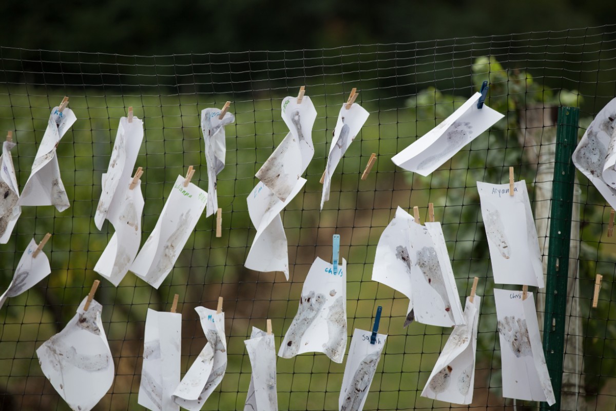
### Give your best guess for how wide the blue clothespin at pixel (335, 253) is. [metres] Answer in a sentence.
From the image, the width of the blue clothespin at pixel (335, 253) is estimated at 0.02 meters.

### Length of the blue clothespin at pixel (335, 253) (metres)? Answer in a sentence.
The overall length of the blue clothespin at pixel (335, 253) works out to 0.10 meters.

